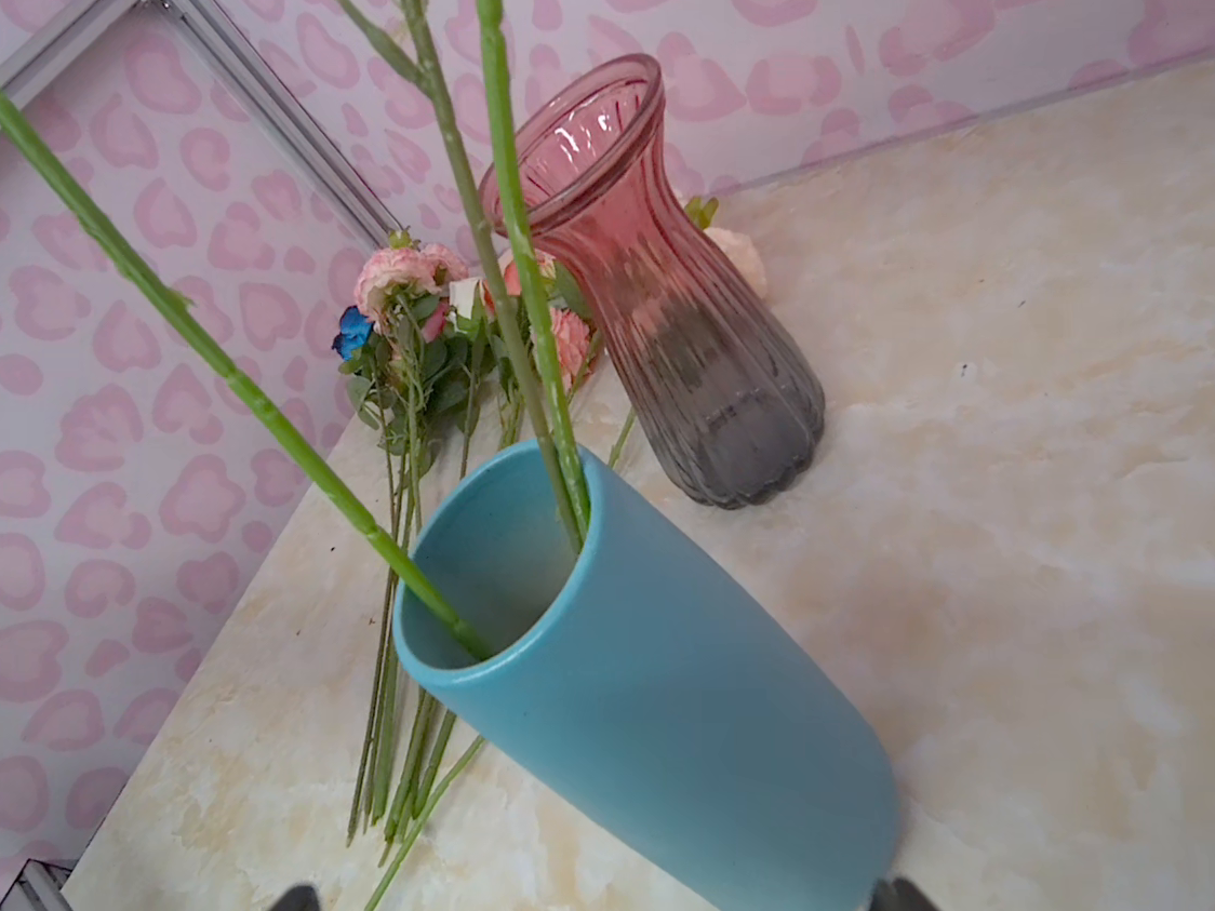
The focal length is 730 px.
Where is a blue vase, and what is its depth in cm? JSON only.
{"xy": [651, 693], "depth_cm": 18.5}
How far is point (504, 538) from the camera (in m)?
0.226
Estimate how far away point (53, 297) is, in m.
0.686
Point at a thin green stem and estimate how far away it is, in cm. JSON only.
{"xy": [507, 131], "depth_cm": 13.8}
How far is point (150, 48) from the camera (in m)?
0.734
